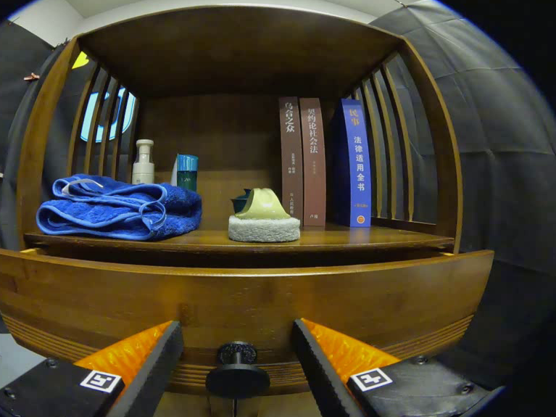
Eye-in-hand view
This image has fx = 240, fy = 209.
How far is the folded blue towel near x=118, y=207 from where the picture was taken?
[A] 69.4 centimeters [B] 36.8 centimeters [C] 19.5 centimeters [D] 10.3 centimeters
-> C
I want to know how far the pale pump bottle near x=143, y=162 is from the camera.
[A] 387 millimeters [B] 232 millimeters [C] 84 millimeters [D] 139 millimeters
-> A
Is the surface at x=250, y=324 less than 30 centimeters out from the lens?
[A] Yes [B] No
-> A
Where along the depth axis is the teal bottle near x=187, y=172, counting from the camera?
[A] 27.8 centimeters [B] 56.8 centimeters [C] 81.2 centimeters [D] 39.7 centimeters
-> D
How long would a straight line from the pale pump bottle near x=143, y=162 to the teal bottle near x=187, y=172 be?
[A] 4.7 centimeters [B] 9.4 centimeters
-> B
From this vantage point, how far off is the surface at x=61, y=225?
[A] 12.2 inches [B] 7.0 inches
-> B
